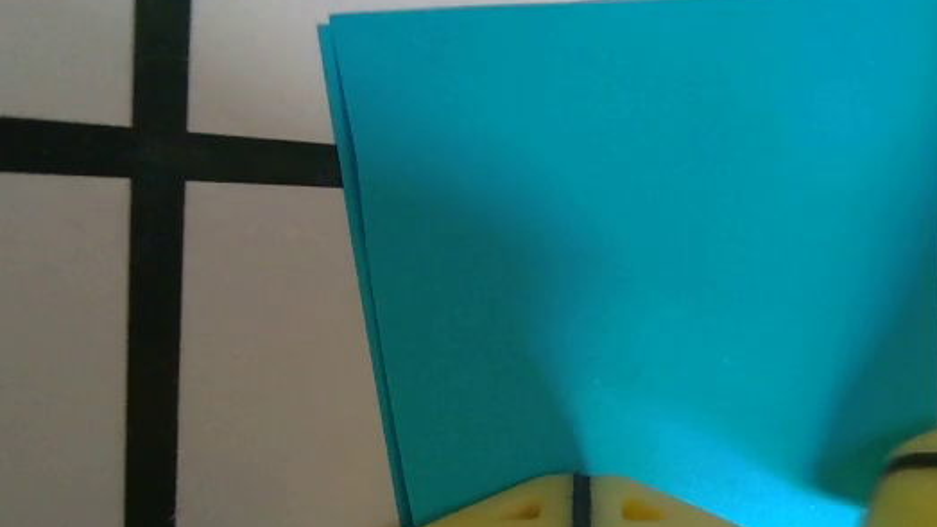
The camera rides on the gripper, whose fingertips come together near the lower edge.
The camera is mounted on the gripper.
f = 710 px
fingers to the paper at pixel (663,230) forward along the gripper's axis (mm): 17
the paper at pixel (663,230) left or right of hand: right
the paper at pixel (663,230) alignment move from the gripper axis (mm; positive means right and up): [11, 33]
